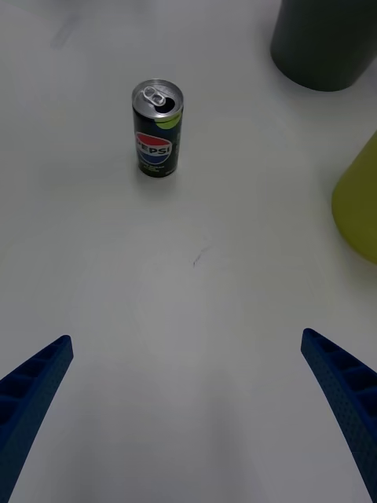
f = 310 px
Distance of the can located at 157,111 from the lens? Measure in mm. 298 mm.
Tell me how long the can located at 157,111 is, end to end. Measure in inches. 4 in.
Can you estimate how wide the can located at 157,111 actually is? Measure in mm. 48 mm.
